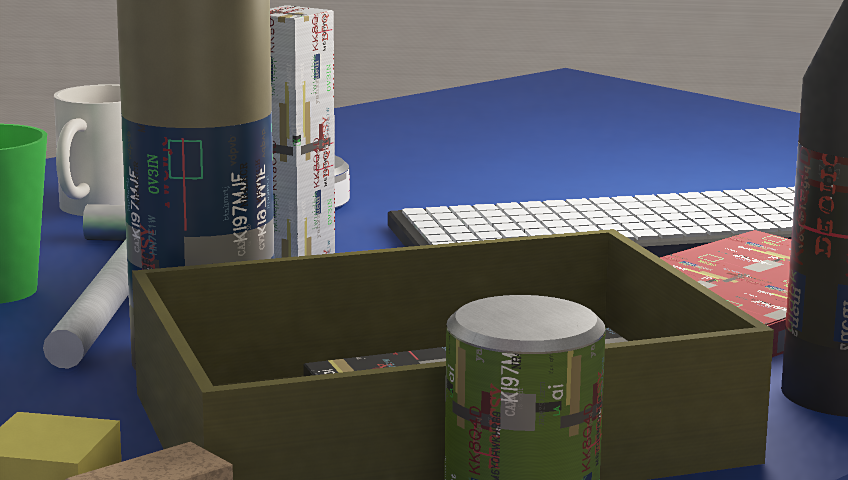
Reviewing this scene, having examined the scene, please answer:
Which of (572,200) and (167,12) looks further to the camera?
(572,200)

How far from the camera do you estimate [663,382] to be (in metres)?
0.894

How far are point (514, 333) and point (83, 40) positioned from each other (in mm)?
3449

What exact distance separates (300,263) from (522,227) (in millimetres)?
318

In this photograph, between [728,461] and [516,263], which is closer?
[728,461]

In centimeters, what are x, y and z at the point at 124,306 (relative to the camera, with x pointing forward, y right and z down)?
(117.2, -20.1, 4.5)

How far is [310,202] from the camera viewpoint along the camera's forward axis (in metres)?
1.191

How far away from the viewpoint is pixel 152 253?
1017 millimetres

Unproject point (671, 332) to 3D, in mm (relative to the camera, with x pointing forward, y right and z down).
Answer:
(1008, 143, 53)

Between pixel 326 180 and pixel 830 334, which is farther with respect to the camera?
pixel 326 180

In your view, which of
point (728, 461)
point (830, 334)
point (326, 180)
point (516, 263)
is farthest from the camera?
point (326, 180)

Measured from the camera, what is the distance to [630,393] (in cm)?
89.0

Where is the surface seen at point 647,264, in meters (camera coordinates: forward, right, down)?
(1.031, 0.132, 0.014)

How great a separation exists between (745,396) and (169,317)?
304 millimetres

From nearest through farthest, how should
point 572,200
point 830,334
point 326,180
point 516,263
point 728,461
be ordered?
point 728,461
point 830,334
point 516,263
point 326,180
point 572,200

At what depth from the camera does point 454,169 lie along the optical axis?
1.544 metres

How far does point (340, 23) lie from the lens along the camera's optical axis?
4.016 metres

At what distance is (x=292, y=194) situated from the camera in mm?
1178

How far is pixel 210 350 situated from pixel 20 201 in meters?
0.219

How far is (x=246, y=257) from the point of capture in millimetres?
1024

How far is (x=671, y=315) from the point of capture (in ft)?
3.302

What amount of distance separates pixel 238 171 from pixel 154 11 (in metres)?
0.103

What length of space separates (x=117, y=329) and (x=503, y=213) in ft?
1.129
